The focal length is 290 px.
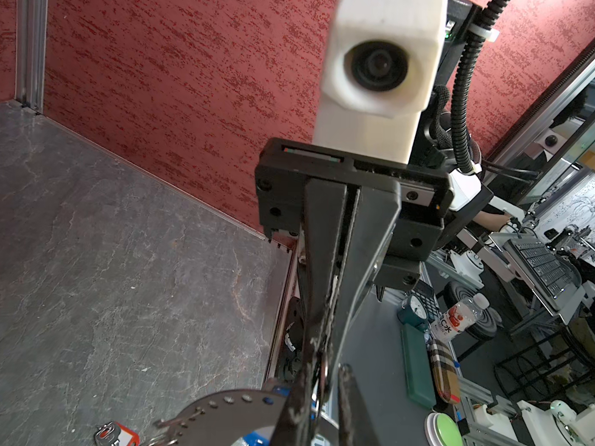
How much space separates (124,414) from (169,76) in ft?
2.03

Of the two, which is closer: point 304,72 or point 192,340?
point 192,340

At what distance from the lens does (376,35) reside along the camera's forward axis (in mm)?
75

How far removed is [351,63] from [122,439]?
0.50 m

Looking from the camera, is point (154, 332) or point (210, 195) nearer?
point (154, 332)

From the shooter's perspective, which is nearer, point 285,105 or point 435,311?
point 285,105

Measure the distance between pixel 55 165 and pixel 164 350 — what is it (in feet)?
1.43

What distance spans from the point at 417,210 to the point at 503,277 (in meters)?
0.75

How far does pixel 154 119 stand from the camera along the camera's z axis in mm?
743

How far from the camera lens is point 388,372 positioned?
683 millimetres

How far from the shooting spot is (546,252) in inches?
26.71

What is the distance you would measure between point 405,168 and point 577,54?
0.72 meters

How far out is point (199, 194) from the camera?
0.84m

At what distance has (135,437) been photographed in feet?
1.33

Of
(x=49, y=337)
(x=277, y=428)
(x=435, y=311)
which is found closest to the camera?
(x=277, y=428)

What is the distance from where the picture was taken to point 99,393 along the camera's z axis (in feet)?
1.38

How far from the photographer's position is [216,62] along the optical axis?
65.1 cm

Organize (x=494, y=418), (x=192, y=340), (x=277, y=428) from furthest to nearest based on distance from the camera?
(x=494, y=418)
(x=192, y=340)
(x=277, y=428)

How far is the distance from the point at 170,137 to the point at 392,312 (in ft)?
2.52

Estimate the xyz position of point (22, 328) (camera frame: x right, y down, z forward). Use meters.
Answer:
(-0.370, 0.134, 0.432)

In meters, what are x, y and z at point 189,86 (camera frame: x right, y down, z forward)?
(-0.244, -0.296, 0.687)

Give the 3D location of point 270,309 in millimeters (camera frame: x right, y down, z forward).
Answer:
(-55, 178, 651)

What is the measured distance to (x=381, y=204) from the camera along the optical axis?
12.7cm
